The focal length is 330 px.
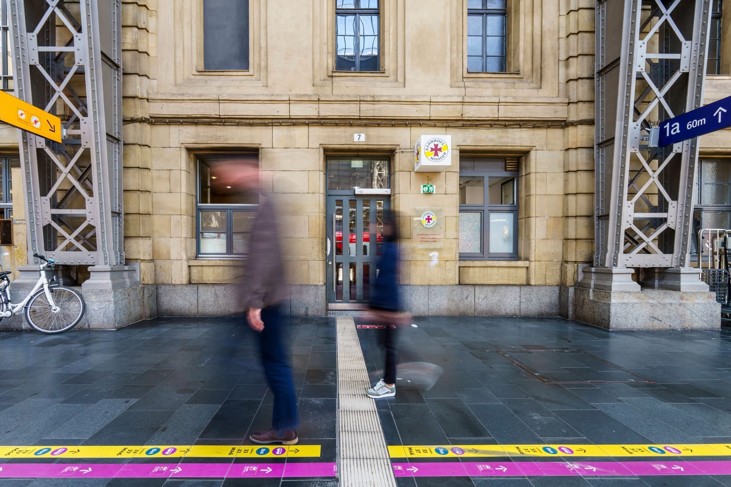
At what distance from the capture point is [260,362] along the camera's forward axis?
2.90m

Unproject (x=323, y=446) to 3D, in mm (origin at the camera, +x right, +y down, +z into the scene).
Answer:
(-362, 1762, 2852)

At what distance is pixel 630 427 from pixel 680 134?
20.6 feet

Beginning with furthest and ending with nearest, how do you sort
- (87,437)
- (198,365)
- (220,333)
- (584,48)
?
(584,48) → (220,333) → (198,365) → (87,437)

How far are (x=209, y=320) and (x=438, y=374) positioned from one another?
217 inches

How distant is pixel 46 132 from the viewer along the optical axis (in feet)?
20.8

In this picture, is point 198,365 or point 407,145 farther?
point 407,145

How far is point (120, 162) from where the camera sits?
24.5 feet

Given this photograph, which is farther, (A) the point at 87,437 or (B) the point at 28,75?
(B) the point at 28,75

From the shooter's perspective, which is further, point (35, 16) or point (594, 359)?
point (35, 16)

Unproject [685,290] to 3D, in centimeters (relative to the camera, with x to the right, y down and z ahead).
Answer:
(681, 100, 699)

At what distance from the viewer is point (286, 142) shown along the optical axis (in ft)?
26.0

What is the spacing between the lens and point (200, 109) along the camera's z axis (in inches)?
308

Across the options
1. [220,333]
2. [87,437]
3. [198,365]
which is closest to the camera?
[87,437]

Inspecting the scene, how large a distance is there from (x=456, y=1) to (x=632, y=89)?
4.44 metres

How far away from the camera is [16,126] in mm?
5797

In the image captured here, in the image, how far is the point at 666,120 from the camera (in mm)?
7281

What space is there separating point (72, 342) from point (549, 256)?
10107 mm

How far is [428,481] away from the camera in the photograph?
244 centimetres

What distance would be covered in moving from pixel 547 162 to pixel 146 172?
9749 millimetres

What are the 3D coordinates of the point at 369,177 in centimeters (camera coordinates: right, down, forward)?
(9, -171, 844)

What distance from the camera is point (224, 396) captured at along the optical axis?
3.78 meters

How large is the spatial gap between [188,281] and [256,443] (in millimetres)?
6119
